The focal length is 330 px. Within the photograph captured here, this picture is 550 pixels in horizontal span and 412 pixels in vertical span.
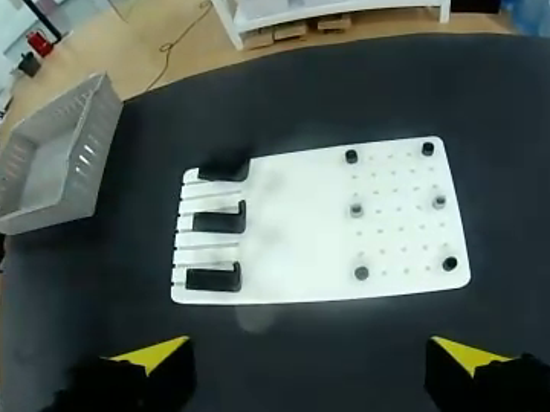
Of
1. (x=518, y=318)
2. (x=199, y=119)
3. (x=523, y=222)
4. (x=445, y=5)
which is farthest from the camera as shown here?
(x=445, y=5)

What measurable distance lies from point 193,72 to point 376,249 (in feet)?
5.660

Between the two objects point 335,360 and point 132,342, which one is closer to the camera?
point 335,360

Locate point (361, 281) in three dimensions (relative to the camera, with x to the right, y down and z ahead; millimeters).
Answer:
(75, 66, 271)

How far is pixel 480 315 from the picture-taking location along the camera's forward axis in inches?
9.07

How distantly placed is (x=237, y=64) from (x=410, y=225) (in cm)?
34.4

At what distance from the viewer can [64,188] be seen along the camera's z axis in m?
0.365

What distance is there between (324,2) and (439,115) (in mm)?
1397

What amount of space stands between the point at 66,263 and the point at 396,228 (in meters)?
0.449

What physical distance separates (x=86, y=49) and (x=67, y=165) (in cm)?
302.9

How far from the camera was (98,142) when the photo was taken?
44.3 cm

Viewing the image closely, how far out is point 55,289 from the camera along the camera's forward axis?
0.396 metres

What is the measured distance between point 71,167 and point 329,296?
0.372 m

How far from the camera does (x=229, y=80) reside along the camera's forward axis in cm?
44.3

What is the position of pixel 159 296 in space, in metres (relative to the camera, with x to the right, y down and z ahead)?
(-0.131, 0.098, 0.336)

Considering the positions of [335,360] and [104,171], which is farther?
[104,171]

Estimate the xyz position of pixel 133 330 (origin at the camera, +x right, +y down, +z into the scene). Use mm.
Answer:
(-169, 139, 330)

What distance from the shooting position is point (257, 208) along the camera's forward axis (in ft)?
1.093

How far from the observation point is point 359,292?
26.8 cm

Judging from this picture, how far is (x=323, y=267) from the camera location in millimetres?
288

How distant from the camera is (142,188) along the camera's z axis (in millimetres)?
408

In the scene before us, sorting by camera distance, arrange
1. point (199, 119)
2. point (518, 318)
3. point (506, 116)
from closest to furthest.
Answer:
point (518, 318) < point (506, 116) < point (199, 119)

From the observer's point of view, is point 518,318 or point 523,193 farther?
point 523,193
